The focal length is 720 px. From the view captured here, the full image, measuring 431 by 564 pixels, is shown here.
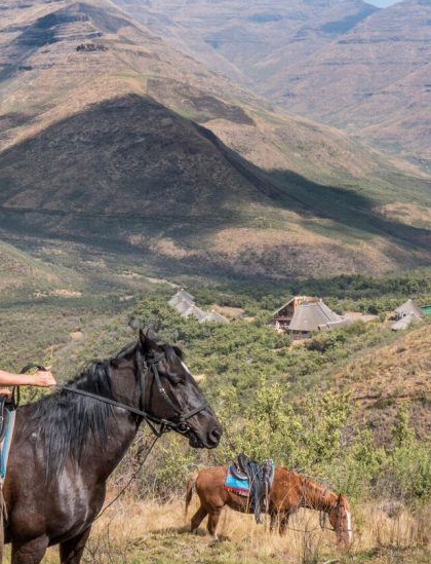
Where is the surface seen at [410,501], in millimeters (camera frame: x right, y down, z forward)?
(4637, 5263, 17827)

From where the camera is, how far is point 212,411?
7.06 metres

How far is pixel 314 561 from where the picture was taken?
1055cm

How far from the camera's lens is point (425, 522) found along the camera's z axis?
12146 mm

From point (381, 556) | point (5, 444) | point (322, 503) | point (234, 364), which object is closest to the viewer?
point (5, 444)

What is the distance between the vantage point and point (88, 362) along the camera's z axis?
23.2ft

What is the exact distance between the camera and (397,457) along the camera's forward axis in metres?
27.8

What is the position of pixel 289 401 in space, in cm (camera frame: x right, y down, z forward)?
(468, 764, 4676)

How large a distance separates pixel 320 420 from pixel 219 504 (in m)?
14.6

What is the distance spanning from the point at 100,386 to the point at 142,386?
404 mm

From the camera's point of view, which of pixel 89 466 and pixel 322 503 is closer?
pixel 89 466

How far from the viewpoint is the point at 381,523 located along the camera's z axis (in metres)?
12.7

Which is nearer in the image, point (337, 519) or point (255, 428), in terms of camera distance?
point (337, 519)

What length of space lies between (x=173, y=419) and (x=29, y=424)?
134 centimetres

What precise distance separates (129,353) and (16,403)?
1.19 metres

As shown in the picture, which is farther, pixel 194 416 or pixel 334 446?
pixel 334 446

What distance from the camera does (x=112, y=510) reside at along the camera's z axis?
540 inches

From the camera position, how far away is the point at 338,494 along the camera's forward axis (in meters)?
12.5

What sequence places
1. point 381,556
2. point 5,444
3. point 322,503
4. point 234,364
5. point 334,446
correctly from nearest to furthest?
point 5,444 → point 381,556 → point 322,503 → point 334,446 → point 234,364

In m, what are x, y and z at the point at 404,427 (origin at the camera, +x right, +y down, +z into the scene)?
(8.43, 6.56, 33.33)

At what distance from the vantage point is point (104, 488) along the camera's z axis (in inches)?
265

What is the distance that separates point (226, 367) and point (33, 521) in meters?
62.4

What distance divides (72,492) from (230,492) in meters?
6.83
